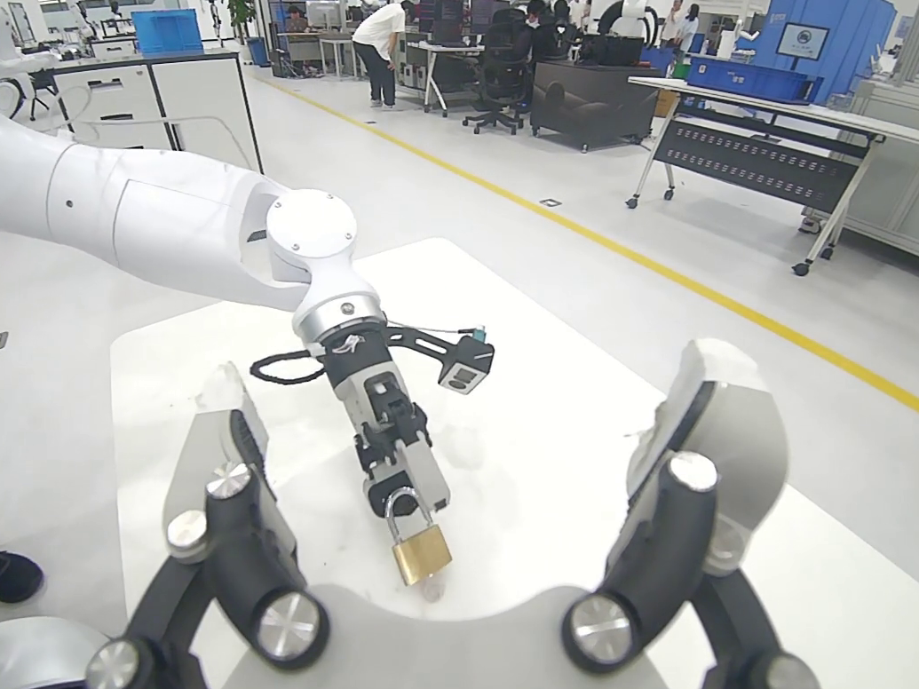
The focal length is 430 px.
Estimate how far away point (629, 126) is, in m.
4.22
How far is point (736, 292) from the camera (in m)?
2.08
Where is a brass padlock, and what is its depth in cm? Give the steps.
Pixel: (424, 554)
Edges: (397, 488), (429, 574)
Apparent span = sqrt((429 - 397)**2 + (574 - 488)**2) = 92 px
Physical span ~ 7.0 cm
Distance from the camera = focal length * physical span / apparent span = 430 * 7.0 / 92 = 32.7 cm
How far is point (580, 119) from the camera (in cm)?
407.8
